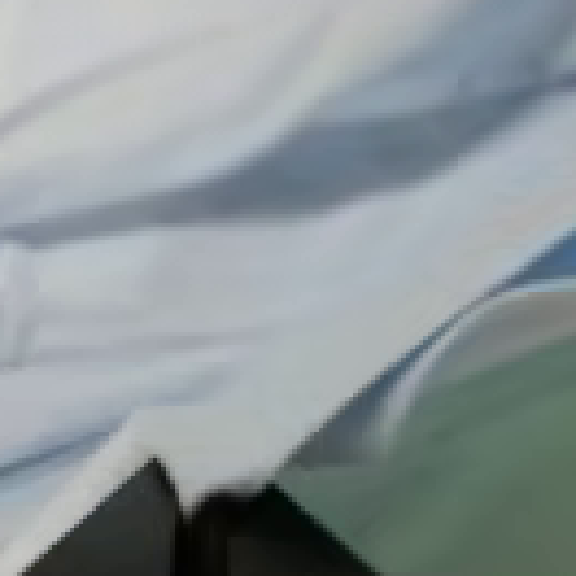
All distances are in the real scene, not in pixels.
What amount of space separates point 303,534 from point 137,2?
265 mm

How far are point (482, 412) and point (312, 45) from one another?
0.405 feet

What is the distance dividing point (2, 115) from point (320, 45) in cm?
17.5

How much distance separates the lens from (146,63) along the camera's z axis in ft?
1.20

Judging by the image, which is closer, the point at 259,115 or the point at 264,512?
the point at 264,512

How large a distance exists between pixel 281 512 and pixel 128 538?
0.085 feet

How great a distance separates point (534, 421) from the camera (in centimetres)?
28.3

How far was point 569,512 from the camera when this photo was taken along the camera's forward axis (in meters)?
0.28

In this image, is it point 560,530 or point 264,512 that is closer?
point 264,512

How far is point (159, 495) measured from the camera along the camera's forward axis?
0.537 ft

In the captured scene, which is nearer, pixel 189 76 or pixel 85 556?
pixel 85 556

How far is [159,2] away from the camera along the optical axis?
358 millimetres

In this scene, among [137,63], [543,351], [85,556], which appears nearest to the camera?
[85,556]

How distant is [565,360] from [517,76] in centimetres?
7.8

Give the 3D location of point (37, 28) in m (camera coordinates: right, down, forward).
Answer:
(-0.104, -0.108, 0.406)

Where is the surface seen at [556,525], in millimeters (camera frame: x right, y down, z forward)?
(73, 65, 283)

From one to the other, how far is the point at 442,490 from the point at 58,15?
23.8cm

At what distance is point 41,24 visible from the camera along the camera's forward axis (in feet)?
1.33

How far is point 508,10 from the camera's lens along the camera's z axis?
0.907ft

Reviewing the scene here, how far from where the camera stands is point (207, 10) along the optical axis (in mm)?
344

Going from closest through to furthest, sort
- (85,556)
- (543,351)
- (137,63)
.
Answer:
(85,556) < (543,351) < (137,63)

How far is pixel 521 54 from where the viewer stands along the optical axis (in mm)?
279

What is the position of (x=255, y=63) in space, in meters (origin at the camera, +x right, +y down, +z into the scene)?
(-0.011, -0.074, 0.331)
